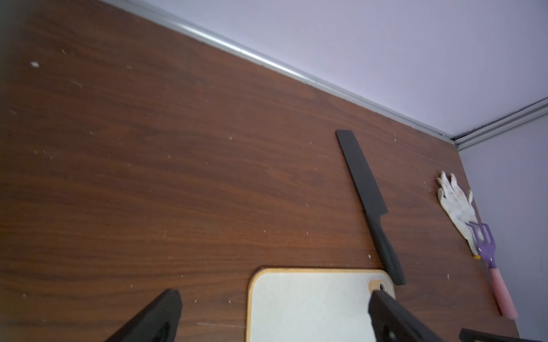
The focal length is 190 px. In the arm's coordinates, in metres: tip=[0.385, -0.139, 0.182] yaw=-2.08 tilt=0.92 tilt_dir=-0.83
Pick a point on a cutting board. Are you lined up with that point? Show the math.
Cutting board: at (305, 304)
Spot straight below the gripper: (223, 277)
Gap right in the picture ≈ 0.111 m
Gap up in the picture ≈ -0.033 m
Picture right, in the arm's axes = (cos(yaw), sin(yaw)) = (cos(-2.08), sin(-2.08)) = (-0.487, -0.873)
Picture up, in the arm's axes = (-sin(yaw), cos(yaw)) = (0.873, -0.487)
Move = gap right × picture right + gap up × picture up = 0.111 × (-0.487, -0.873) + (-0.033) × (0.873, -0.487) = (-0.083, -0.081) m
Goal = tip + move = (0.385, -0.139) + (-0.083, -0.081) = (0.302, -0.220) m
Distance to move = √((-0.083)² + (-0.081)²) = 0.116 m
Lined up (within 0.02 m)? 0.116 ≥ 0.02, so no
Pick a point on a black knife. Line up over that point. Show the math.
Black knife: at (370, 194)
Spot straight below the gripper: (223, 277)
Gap right in the picture ≈ 0.261 m
Gap up in the picture ≈ 0.131 m
Picture right, in the arm's axes = (cos(yaw), sin(yaw)) = (cos(-2.08), sin(-2.08)) = (-0.487, -0.873)
Picture up, in the arm's axes = (-sin(yaw), cos(yaw)) = (0.873, -0.487)
Move = gap right × picture right + gap up × picture up = 0.261 × (-0.487, -0.873) + 0.131 × (0.873, -0.487) = (-0.013, -0.292) m
Goal = tip + move = (0.385, -0.139) + (-0.013, -0.292) = (0.372, -0.431) m
Distance to move = √((-0.013)² + (-0.292)²) = 0.292 m
Lined up to begin with (within 0.02 m)? 0.292 ≥ 0.02, so no
